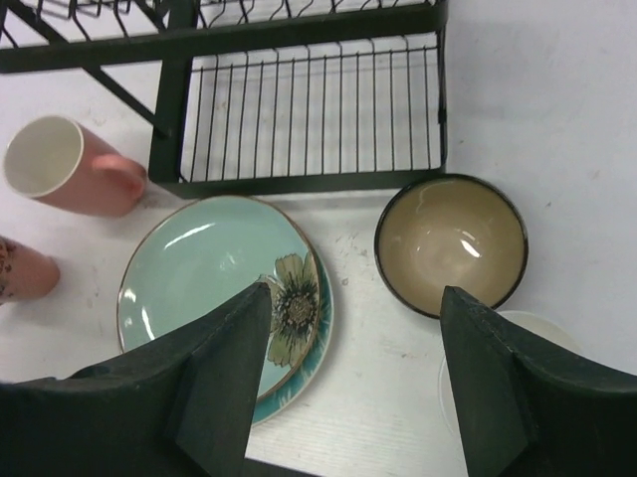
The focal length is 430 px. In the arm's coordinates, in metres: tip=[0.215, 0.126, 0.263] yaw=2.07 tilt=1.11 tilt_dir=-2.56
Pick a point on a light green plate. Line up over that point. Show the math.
Light green plate: pixel (227, 243)
Going straight down, the gripper lands at: (402, 321)
Offset right in the image ≈ -0.170 m
Offset up in the image ≈ 0.075 m
Image right, in the arm's axes = (cos(yaw), sin(yaw)) = (cos(2.07), sin(2.07)) = (-0.479, 0.878)
Image up, in the arm's axes = (-sin(yaw), cos(yaw)) = (-0.878, -0.479)
Move = offset right * image right + offset up * image up = -0.170 * (-0.479, 0.878) + 0.075 * (-0.878, -0.479) = (0.016, -0.185) m
Goal = tip + move = (0.215, 0.126) + (0.016, -0.185) = (0.231, -0.059) m
Distance to move = sqrt(0.016^2 + (-0.185)^2) = 0.186 m
Lined up before the move (within 0.02 m)? 0.186 >= 0.02, so no
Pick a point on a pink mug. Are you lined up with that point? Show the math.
Pink mug: pixel (86, 191)
Going straight down, the gripper lands at: (402, 321)
Offset right in the image ≈ -0.288 m
Offset up in the image ≈ 0.117 m
Image right, in the arm's axes = (cos(yaw), sin(yaw)) = (cos(2.07), sin(2.07)) = (-0.479, 0.878)
Image up, in the arm's axes = (-sin(yaw), cos(yaw)) = (-0.878, -0.479)
Move = offset right * image right + offset up * image up = -0.288 * (-0.479, 0.878) + 0.117 * (-0.878, -0.479) = (0.035, -0.309) m
Goal = tip + move = (0.215, 0.126) + (0.035, -0.309) = (0.250, -0.183) m
Distance to move = sqrt(0.035^2 + (-0.309)^2) = 0.311 m
Lined up (within 0.02 m)? 0.311 >= 0.02, so no
